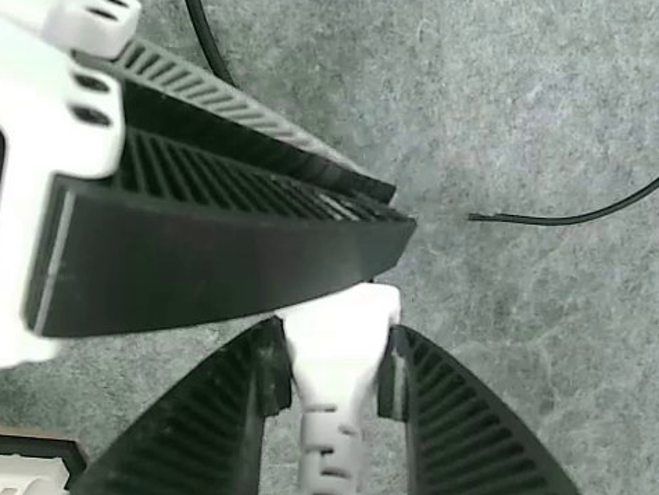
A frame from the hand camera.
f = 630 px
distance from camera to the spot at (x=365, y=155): 0.269 m
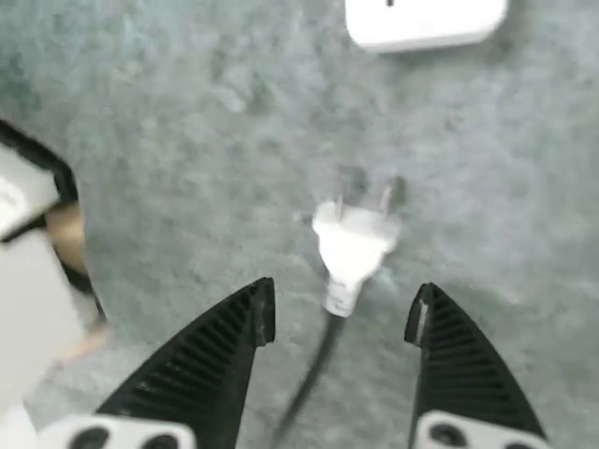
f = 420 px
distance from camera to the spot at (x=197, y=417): 0.083 m
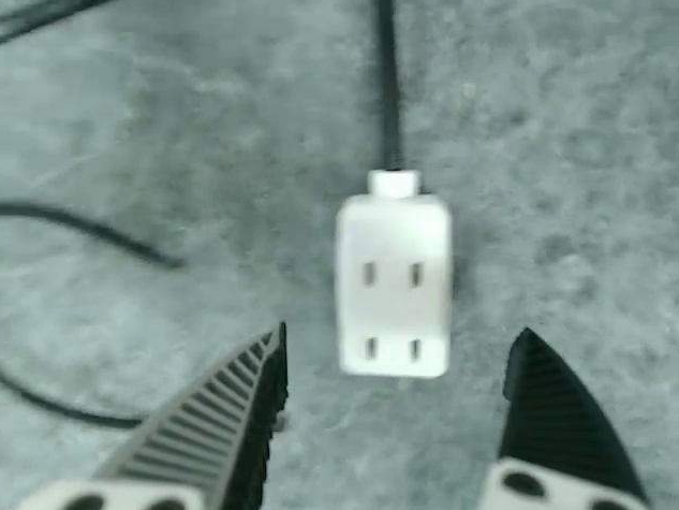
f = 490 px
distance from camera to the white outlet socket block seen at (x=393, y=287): 0.145 m
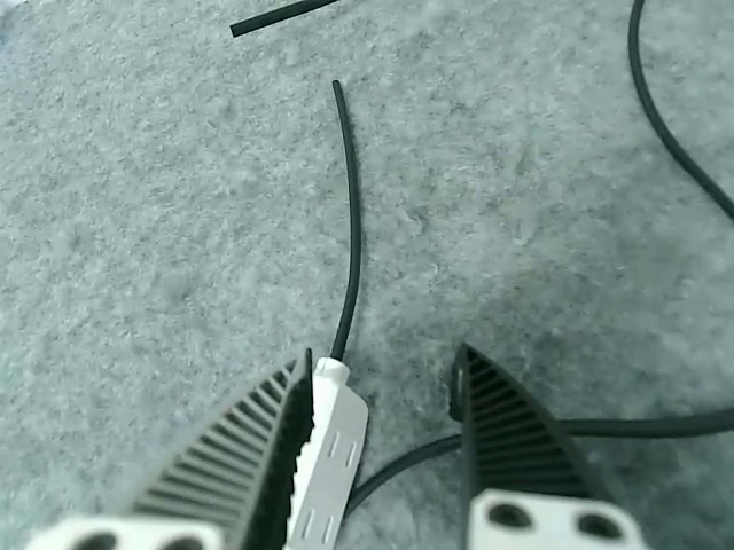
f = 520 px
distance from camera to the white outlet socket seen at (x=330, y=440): 0.164 m
